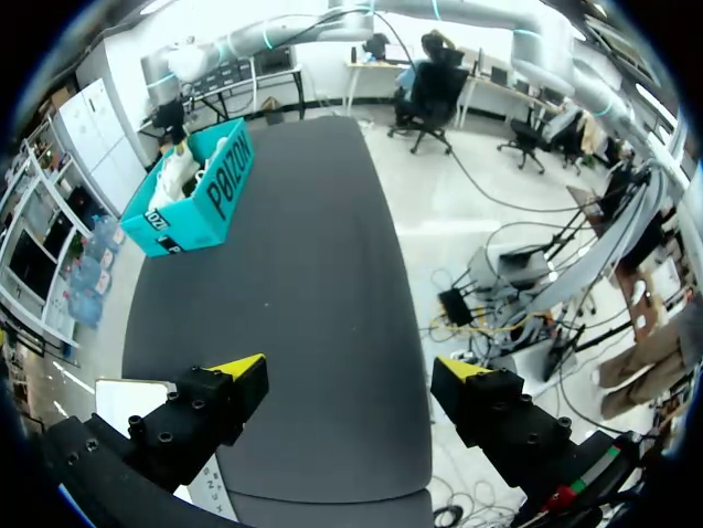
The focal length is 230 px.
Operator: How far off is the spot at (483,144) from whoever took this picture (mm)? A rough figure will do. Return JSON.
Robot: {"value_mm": 2241}
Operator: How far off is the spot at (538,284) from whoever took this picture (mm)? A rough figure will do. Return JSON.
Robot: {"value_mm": 948}
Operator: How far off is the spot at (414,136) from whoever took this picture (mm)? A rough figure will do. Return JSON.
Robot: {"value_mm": 2199}
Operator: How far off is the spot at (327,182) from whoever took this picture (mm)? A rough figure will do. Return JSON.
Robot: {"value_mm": 604}
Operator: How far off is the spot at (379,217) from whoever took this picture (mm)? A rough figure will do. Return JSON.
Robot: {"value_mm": 532}
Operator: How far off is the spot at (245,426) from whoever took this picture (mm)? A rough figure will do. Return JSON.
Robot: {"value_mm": 298}
